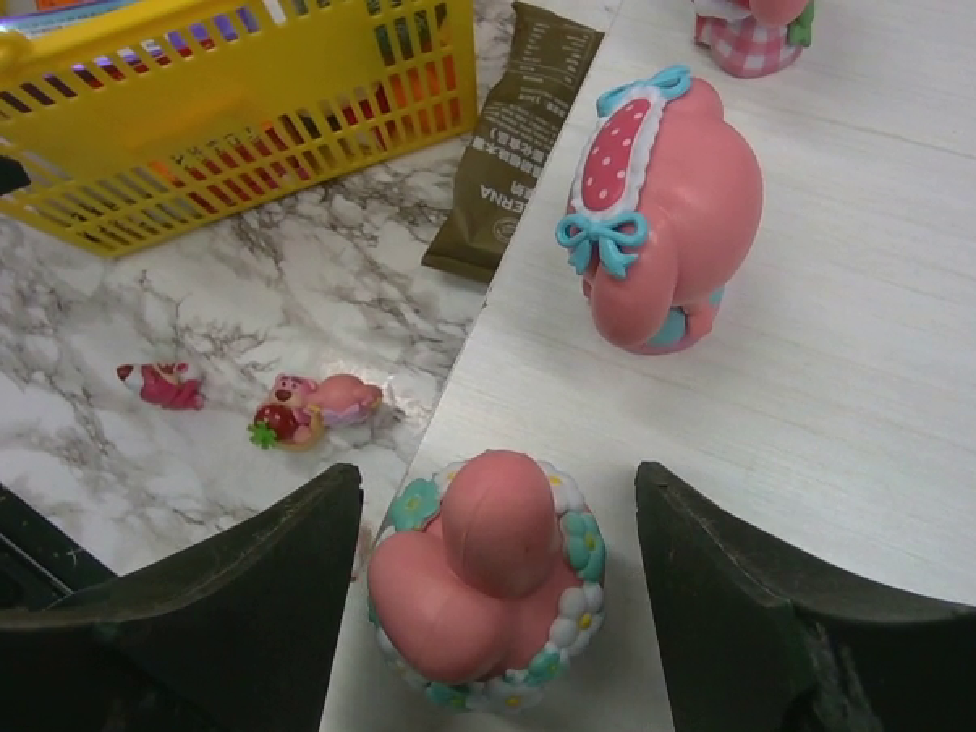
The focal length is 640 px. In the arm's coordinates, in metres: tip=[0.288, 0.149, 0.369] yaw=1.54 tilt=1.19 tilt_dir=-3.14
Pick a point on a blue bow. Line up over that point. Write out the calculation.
Blue bow: at (609, 242)
Where the gripper would land: (500, 482)
Offset right in the picture ≈ 0.026 m
Offset up in the picture ≈ 0.034 m
Picture right, in the arm's axes = (cos(yaw), sin(yaw)) = (cos(1.54), sin(1.54)) = (0.031, 1.000)
Picture up, in the arm's axes = (-sin(yaw), cos(yaw)) = (-1.000, 0.031)
Move = offset right × picture right + offset up × picture up = 0.026 × (0.031, 1.000) + 0.034 × (-1.000, 0.031) = (-0.033, 0.027) m
New position = tip + move = (0.288, 0.149) + (-0.033, 0.027) = (0.255, 0.176) m
Length of the move = √((-0.033)² + 0.027²) = 0.043 m
Already lined up (within 0.02 m)? 0.043 ≥ 0.02, so no
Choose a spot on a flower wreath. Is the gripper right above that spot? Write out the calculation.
Flower wreath: at (486, 585)
Where the gripper would land: (500, 482)
Offset right in the picture ≈ 0.006 m (measured parallel to the ground, though from here the point appears left of the landing spot)
Offset up in the picture ≈ -0.026 m
Picture right, in the arm's axes = (cos(yaw), sin(yaw)) = (cos(1.54), sin(1.54)) = (0.031, 1.000)
Picture up, in the arm's axes = (-sin(yaw), cos(yaw)) = (-1.000, 0.031)
Move = offset right × picture right + offset up × picture up = 0.006 × (0.031, 1.000) + (-0.026) × (-1.000, 0.031) = (0.026, 0.005) m
New position = tip + move = (0.288, 0.149) + (0.026, 0.005) = (0.314, 0.154) m
Length of the move = √(0.026² + 0.005²) = 0.026 m
Lined up (within 0.02 m)? 0.026 ≥ 0.02, so no
